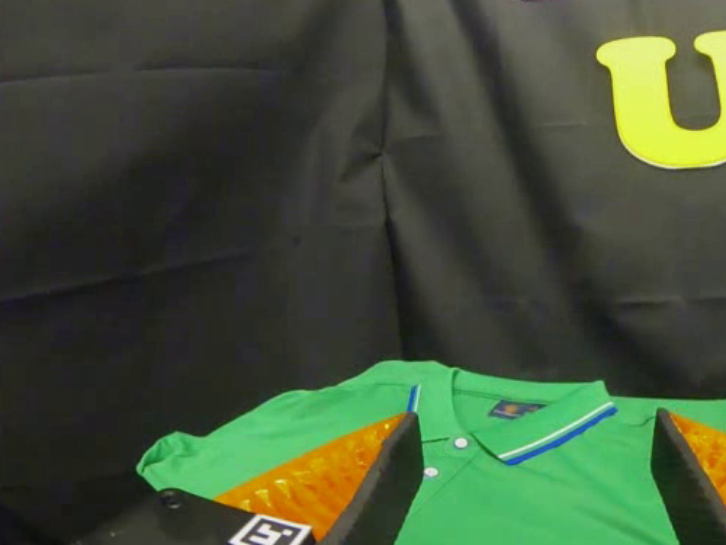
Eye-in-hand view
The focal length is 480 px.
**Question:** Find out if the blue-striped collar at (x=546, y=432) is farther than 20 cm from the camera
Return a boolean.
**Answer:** true

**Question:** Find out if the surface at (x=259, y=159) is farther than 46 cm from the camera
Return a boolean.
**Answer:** true

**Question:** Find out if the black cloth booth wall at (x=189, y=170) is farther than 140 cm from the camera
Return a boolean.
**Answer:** false

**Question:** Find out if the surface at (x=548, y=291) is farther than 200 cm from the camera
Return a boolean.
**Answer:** false

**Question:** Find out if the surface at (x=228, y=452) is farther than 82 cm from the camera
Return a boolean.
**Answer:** false

